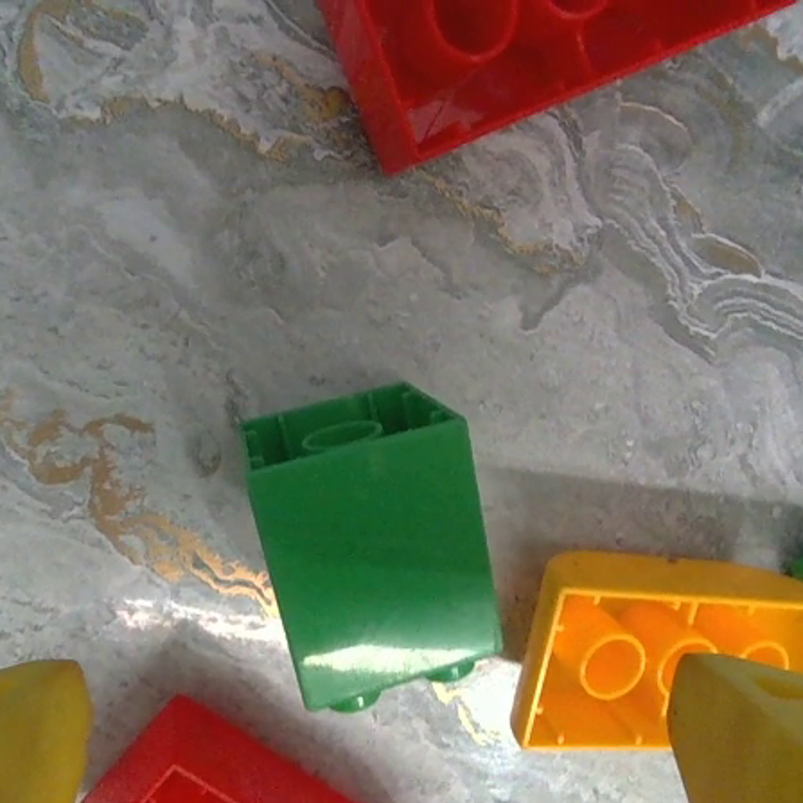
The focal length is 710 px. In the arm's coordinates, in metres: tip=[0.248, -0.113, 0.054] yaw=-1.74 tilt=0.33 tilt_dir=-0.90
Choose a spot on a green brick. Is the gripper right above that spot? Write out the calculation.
Green brick: at (369, 539)
Where the gripper would land: (360, 659)
Error right in the picture ≈ 0.001 m
Error up in the picture ≈ 0.018 m
Picture right, in the arm's axes = (cos(yaw), sin(yaw)) = (cos(-1.74), sin(-1.74)) = (-0.168, -0.986)
Picture up, in the arm's axes = (-sin(yaw), cos(yaw)) = (0.986, -0.168)
Move = error right * picture right + error up * picture up = 0.001 * (-0.168, -0.986) + 0.018 * (0.986, -0.168) = (0.018, -0.004) m
Goal = tip + move = (0.248, -0.113) + (0.018, -0.004) = (0.266, -0.117) m
Length of the move = sqrt(0.018^2 + (-0.004)^2) = 0.018 m
Lined up (within 0.02 m)? 0.018 < 0.02, so yes
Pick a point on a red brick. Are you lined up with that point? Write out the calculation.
Red brick: at (538, 54)
Where the gripper would land: (360, 659)
Error right in the picture ≈ 0.030 m
Error up in the picture ≈ 0.086 m
Picture right, in the arm's axes = (cos(yaw), sin(yaw)) = (cos(-1.74), sin(-1.74)) = (-0.168, -0.986)
Picture up, in the arm's axes = (-sin(yaw), cos(yaw)) = (0.986, -0.168)
Move = error right * picture right + error up * picture up = 0.030 * (-0.168, -0.986) + 0.086 * (0.986, -0.168) = (0.080, -0.044) m
Goal = tip + move = (0.248, -0.113) + (0.080, -0.044) = (0.328, -0.157) m
Length of the move = sqrt(0.080^2 + (-0.044)^2) = 0.091 m
Lined up (within 0.02 m)? 0.091 >= 0.02, so no
